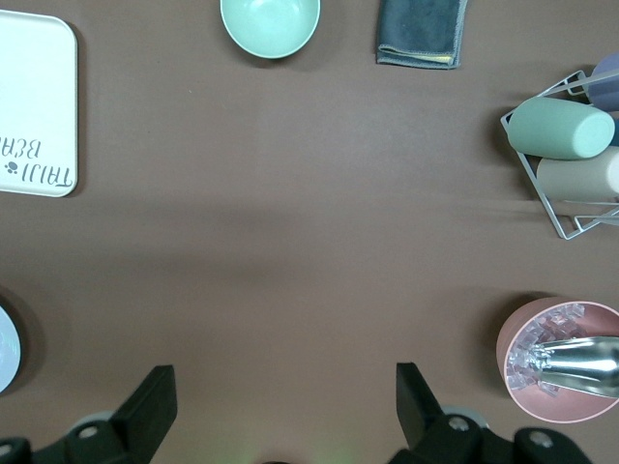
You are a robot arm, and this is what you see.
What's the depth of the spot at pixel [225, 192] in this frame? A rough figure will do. 602 mm
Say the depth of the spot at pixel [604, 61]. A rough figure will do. 502 mm
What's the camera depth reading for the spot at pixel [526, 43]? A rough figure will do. 559 mm
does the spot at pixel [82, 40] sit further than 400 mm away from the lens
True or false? true
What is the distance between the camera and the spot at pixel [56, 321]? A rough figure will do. 643 mm
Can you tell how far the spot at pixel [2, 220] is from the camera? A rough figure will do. 612 mm
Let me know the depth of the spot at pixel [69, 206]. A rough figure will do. 608 mm
